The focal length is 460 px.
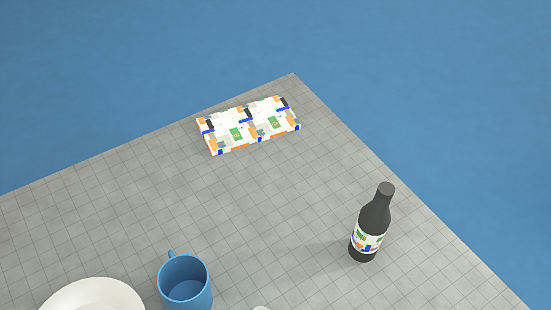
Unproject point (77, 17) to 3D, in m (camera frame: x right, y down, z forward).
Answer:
(-1.053, -0.732, 2.469)

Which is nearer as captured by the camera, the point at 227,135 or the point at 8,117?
the point at 227,135

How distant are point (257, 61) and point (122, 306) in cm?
162.5

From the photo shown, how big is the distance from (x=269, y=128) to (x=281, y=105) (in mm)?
89

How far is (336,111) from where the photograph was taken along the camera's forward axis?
2.114m

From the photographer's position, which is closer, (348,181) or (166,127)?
(348,181)

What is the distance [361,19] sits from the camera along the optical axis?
256.8 cm

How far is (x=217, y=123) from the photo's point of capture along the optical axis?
117.3 centimetres

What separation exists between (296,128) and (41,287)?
26.40 inches

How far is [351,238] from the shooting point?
95.8cm

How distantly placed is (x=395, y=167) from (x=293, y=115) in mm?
867

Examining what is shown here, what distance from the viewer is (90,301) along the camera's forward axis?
893 mm

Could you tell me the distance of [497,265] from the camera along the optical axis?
5.467 feet

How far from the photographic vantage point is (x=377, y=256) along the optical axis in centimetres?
98.4

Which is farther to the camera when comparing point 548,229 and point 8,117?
point 8,117

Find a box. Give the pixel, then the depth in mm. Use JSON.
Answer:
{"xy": [247, 125], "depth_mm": 1174}

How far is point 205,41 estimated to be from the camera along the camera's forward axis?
2.389 metres

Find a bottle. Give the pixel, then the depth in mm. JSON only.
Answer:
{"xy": [372, 224], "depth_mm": 863}

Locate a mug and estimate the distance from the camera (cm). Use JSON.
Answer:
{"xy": [184, 283], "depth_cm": 92.5}

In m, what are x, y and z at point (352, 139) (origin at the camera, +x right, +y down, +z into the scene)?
(0.196, -0.040, 1.188)
